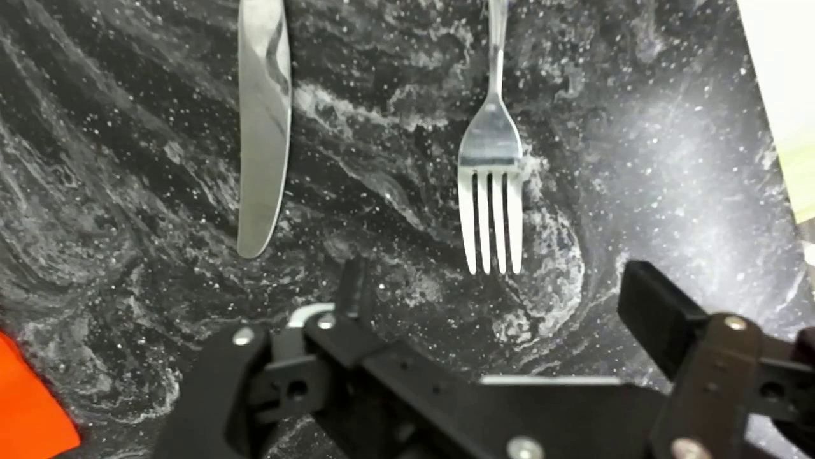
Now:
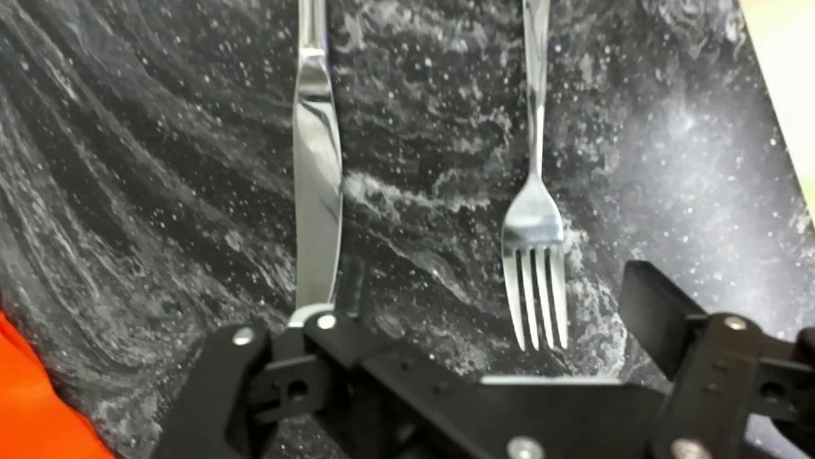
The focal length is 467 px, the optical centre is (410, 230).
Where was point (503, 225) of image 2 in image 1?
[460, 148]
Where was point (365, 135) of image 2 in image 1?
[317, 43]
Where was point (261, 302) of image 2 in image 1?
[202, 221]
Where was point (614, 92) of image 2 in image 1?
[581, 9]
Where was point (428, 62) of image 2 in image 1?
out of view
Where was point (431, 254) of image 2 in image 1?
[384, 176]
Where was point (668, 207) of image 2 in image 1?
[632, 136]
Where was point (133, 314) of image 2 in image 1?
[63, 228]
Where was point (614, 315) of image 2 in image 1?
[572, 250]
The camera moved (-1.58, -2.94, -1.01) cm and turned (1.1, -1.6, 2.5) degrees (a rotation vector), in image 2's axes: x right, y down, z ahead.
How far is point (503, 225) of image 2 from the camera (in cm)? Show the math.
In image 1: (460, 148)
Lens distortion: small
Without the rotation = (460, 148) rotated by (-1.1, 1.6, -2.5) degrees = (470, 155)
Shift in y = 155 - 225 = -70 px
Pixels from centre = 155 - 230 = -75 px
Depth = (focal length * move down - pixels from centre * move ahead) / shift = (467 * (-2.94) - (-75) * (-1.01)) / (-70) = (-1372.98 - 75.75) / (-70) = -1448.73 / (-70) = 20.7 cm
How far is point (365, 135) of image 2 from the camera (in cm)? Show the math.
In image 1: (317, 43)
Lens distortion: small
Without the rotation = (317, 43) rotated by (-1.1, 1.6, -2.5) degrees = (323, 58)
Shift in y = 58 - 135 = -77 px
Pixels from centre = 58 - 230 = -172 px
Depth = (focal length * move down - pixels from centre * move ahead) / shift = (467 * (-2.94) - (-172) * (-1.01)) / (-77) = (-1372.98 - 173.72) / (-77) = -1546.7 / (-77) = 20.1 cm
